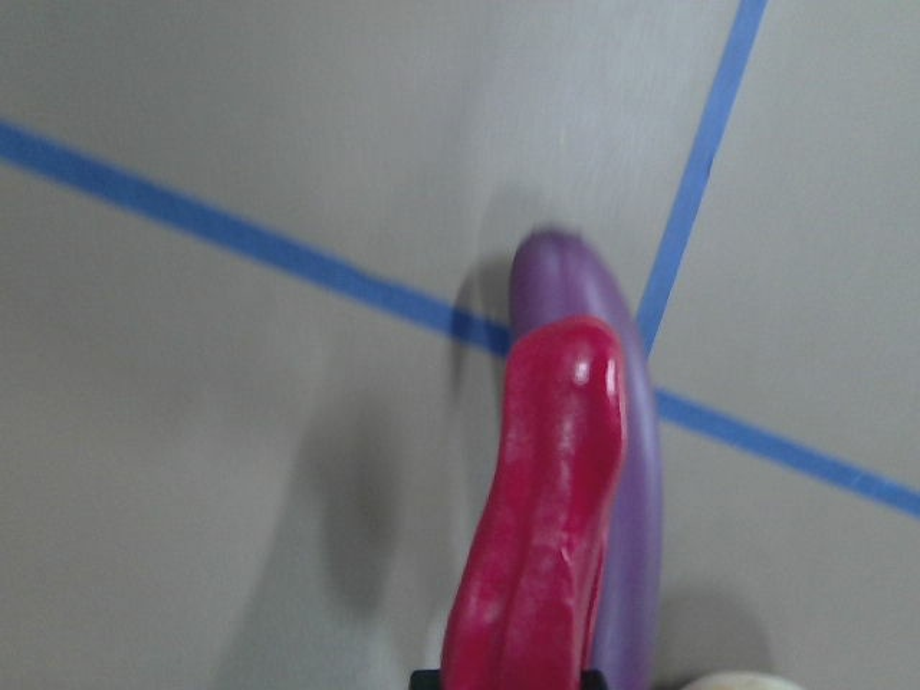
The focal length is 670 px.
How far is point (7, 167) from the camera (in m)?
0.17
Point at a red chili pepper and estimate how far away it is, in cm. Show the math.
Location: (522, 617)
Opposite edges: (489, 498), (608, 519)
Size in the image = √((608 - 489)² + (519 - 498)²) = 121 px
True size ≈ 2.4 cm
Distance from the camera = focal length · true size / size in the image = 670 · 2.4 / 121 = 13.3 cm
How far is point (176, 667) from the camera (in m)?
0.19
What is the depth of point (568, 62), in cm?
20.3
